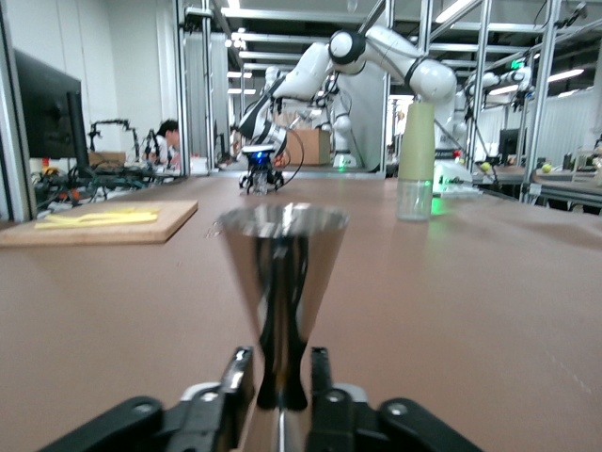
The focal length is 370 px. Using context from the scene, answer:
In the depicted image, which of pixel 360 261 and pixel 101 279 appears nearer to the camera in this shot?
pixel 101 279

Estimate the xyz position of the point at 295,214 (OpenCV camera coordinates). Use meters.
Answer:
(-0.003, -0.006, 0.142)

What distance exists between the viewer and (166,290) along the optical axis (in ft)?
1.189

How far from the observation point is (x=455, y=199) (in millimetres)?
1115

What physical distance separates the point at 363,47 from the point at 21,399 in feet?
4.252

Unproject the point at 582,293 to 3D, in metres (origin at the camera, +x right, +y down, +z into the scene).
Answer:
(0.283, 0.064, 0.367)

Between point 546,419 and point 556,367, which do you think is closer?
point 546,419

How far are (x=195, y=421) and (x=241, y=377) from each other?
0.036m

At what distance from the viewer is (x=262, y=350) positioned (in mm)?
125

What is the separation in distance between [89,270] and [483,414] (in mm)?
413

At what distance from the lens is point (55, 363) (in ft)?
0.776

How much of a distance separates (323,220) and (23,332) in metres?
0.275

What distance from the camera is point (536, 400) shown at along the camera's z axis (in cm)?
20.5

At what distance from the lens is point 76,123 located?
4.192 ft

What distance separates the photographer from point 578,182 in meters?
1.822

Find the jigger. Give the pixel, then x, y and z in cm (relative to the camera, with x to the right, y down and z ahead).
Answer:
(282, 273), at (-0.7, 1.3, 11.1)

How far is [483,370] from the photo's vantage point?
234 millimetres

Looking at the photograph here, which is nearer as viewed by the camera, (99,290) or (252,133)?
(99,290)
